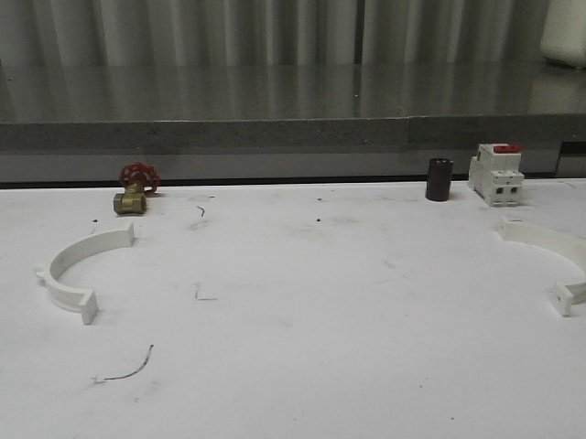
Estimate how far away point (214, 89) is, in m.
1.326
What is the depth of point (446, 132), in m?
0.626
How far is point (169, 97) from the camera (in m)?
1.326
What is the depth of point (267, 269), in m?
0.451
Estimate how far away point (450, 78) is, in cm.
124.3
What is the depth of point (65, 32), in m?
1.188
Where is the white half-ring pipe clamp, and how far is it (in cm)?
(64, 294), 38.7 cm
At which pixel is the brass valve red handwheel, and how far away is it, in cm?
(138, 178), 60.0 cm
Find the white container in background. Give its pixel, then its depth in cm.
(563, 40), 101.7 cm
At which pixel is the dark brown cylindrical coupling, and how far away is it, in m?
(439, 170), 0.576 m
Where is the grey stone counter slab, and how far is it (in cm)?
(44, 107), 128.4 cm
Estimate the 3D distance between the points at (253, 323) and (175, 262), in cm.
13.4
